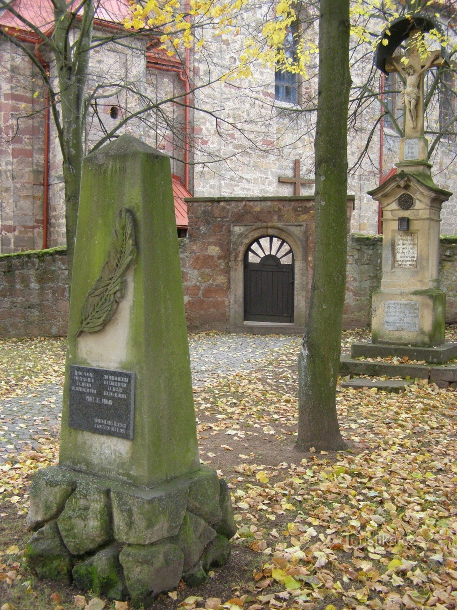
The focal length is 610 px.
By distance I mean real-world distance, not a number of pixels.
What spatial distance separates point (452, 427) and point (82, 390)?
14.3ft

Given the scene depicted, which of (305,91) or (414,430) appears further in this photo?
(305,91)

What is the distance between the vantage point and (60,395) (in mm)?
7969

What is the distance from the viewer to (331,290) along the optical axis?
533cm

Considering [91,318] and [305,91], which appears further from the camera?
[305,91]

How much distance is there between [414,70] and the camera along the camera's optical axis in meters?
9.50

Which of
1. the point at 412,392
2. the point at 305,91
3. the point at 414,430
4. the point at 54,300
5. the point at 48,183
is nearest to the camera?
the point at 414,430

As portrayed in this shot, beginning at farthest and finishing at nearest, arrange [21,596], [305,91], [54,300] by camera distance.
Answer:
[305,91], [54,300], [21,596]

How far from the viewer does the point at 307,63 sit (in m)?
16.7

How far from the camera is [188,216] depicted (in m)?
14.2

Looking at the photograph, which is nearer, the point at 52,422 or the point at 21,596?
the point at 21,596

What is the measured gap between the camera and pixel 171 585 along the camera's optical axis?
315 centimetres

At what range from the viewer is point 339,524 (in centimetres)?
402

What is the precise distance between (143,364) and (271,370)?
6.54 meters

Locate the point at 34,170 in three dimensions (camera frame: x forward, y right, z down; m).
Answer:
(16.69, -5.33, -3.69)

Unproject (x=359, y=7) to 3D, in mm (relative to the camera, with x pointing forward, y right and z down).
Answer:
(11055, 2380, -5407)

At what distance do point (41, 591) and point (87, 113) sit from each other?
32.0 ft

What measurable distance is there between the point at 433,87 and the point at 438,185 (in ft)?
31.8

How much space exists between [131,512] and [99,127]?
14.3 m

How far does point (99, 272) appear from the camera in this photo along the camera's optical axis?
347cm

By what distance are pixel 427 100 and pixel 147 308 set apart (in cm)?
1247

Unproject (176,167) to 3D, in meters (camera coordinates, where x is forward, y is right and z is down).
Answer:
(19.33, -1.67, -4.37)

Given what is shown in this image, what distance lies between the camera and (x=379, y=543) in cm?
378
